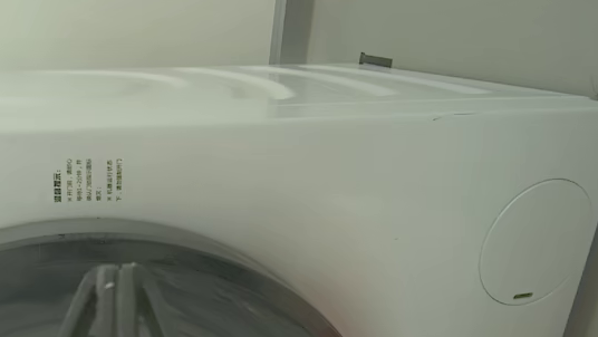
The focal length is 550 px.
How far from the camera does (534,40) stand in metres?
0.66

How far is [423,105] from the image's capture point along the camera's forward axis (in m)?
0.51

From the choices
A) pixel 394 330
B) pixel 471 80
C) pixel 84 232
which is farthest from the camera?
pixel 471 80

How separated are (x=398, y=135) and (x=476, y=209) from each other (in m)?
0.10

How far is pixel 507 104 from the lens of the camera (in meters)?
0.53

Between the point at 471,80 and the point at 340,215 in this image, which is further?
the point at 471,80

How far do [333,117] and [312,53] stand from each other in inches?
28.45

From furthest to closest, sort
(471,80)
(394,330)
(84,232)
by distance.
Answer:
(471,80) → (394,330) → (84,232)

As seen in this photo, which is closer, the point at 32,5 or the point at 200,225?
the point at 200,225

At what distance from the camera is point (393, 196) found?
0.47 meters

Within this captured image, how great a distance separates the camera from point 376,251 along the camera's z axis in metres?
0.47

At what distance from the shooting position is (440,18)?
79.7 centimetres

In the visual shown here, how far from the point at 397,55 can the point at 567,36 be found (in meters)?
0.28

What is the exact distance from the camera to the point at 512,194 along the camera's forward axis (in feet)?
1.68

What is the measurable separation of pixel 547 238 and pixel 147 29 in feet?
2.33

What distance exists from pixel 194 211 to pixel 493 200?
0.817 ft

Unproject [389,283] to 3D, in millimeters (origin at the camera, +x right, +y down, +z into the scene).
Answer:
(74, 96, 483)

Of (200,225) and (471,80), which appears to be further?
(471,80)

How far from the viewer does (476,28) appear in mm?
733

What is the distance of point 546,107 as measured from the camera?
1.677 feet

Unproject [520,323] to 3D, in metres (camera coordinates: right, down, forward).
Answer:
(0.197, 0.142, 0.549)

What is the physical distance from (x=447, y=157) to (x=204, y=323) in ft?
0.76

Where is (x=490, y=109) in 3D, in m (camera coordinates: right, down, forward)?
(0.141, -0.042, 0.490)
